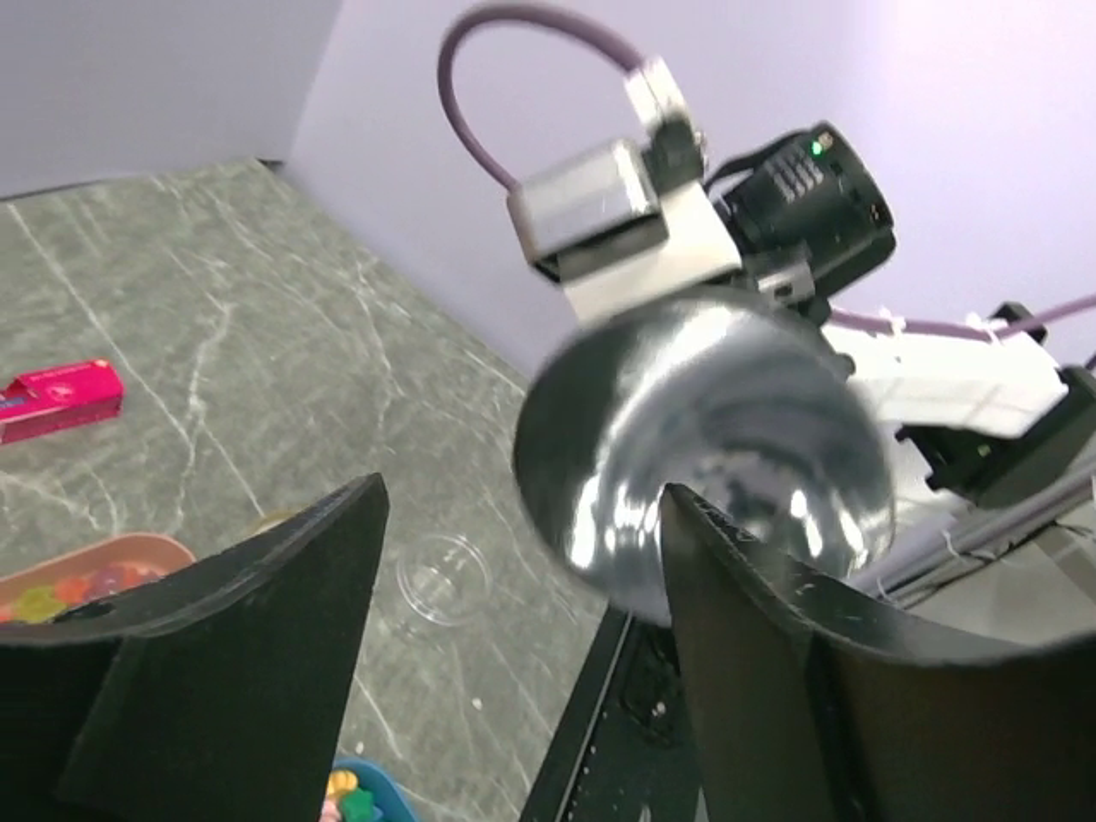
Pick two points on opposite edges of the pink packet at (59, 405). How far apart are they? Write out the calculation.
Real span ~ 4.7 cm
Edges: (51, 368), (65, 428)
Span in the image = sqrt((65 - 51)**2 + (428 - 368)**2) = 62 px
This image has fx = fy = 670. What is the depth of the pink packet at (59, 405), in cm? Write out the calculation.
Distance from the camera = focal length * real span / span in the image = 670 * 4.7 / 62 = 50.8 cm
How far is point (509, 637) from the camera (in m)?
0.62
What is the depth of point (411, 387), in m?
0.77
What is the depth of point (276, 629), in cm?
9.0
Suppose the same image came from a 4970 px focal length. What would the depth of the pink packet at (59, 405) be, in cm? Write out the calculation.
Distance from the camera = focal length * real span / span in the image = 4970 * 4.7 / 62 = 376.8 cm
